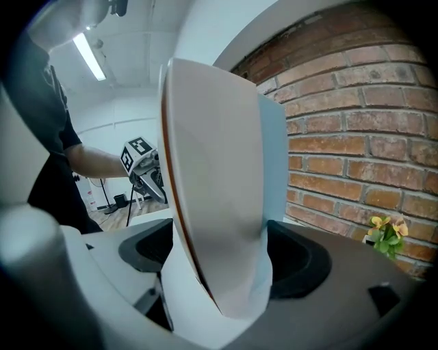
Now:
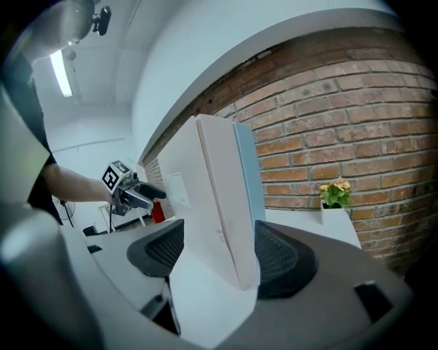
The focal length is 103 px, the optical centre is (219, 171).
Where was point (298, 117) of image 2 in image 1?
[364, 107]
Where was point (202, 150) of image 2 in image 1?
moved
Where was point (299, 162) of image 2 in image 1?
[356, 174]
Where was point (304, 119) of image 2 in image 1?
[372, 114]
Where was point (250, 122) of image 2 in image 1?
[297, 104]
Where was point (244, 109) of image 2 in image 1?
[290, 85]
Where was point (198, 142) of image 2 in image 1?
moved
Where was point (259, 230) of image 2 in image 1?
on the gripper
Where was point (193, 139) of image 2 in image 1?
moved
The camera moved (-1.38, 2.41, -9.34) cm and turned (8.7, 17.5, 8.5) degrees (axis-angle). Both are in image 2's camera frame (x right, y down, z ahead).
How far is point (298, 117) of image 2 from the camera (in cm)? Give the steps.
Same point in image 1: (364, 107)
Lens distortion: too large to triangulate
Depth ≈ 29.8 cm
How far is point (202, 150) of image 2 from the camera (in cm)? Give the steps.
Same point in image 1: it moved, so can't triangulate
Depth ≈ 10.1 cm
